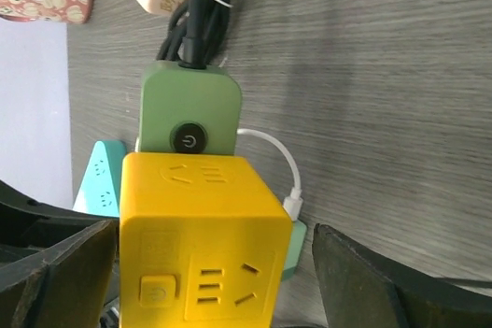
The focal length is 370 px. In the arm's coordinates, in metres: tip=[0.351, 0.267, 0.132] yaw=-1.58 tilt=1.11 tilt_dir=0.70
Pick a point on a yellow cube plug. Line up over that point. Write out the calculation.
Yellow cube plug: at (199, 248)
Spot straight below the gripper: (365, 203)
Gap right in the picture: about 0.022 m, after correcting for the viewing angle (in raw pixels, the point is left of the landing spot)
Gap up in the picture: about 0.002 m
Picture right, in the arm's axes = (cos(yaw), sin(yaw)) = (cos(-1.58), sin(-1.58)) = (-0.009, -1.000)
Picture up, in the arm's axes = (-sin(yaw), cos(yaw)) = (1.000, -0.009)
Move = gap right * picture right + gap up * picture up = 0.022 * (-0.009, -1.000) + 0.002 * (1.000, -0.009) = (0.002, -0.022) m
New position = tip + move = (0.351, 0.267) + (0.002, -0.022) = (0.353, 0.245) m
Distance to move = sqrt(0.002^2 + (-0.022)^2) = 0.022 m
Lined up before the move (within 0.02 m)? 0.022 >= 0.02, so no
